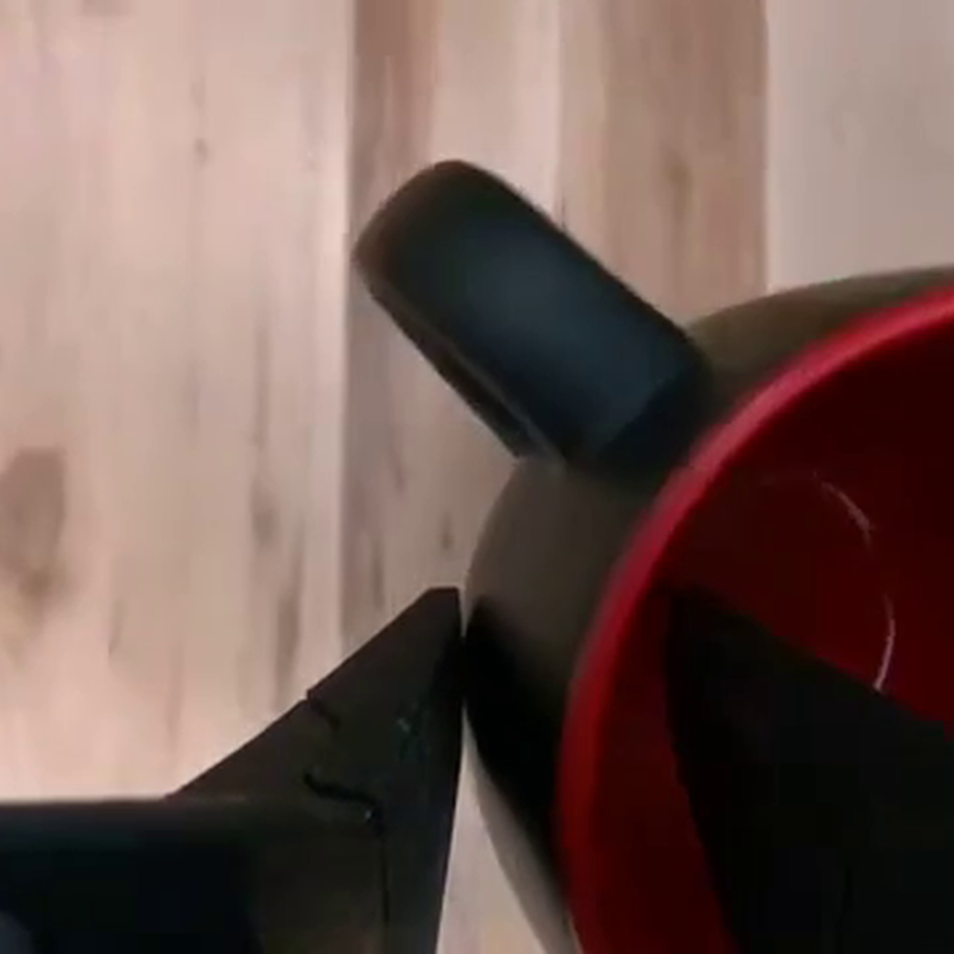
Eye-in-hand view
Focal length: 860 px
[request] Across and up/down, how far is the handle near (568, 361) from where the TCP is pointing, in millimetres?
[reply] left by 2, up by 36
